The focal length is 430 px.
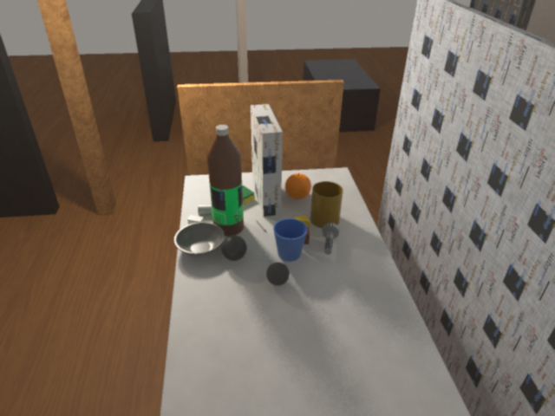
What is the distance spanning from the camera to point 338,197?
1198mm

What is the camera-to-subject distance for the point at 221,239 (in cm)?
116.5

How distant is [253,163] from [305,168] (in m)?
0.42

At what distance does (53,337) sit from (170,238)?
74.9cm

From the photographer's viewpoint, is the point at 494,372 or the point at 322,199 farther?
the point at 322,199

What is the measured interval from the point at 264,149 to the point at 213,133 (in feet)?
1.67

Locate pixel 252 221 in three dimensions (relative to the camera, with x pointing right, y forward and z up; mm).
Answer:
(-72, 1275, -39)

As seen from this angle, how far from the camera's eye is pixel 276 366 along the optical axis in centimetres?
88.0

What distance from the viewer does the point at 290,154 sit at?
5.588 ft

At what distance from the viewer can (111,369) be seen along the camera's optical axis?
1.71 meters

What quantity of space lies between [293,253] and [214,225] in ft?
0.78

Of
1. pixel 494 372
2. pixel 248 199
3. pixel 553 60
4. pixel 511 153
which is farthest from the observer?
pixel 248 199

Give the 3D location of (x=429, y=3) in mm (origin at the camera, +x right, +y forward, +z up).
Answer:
(413, 1179, 554)

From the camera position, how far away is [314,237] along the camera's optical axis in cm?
121.5

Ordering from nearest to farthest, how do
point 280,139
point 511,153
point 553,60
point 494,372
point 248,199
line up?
point 553,60 < point 511,153 < point 494,372 < point 280,139 < point 248,199

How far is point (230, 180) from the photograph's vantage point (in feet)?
3.66

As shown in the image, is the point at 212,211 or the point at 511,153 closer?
the point at 511,153

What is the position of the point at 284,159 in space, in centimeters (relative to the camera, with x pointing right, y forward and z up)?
(2.6, 171.1, 19.3)

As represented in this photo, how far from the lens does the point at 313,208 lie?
4.055 feet

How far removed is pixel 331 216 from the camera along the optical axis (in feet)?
4.02

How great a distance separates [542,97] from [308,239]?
24.79 inches

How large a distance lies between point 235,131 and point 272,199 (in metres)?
0.46

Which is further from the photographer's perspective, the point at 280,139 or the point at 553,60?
the point at 280,139
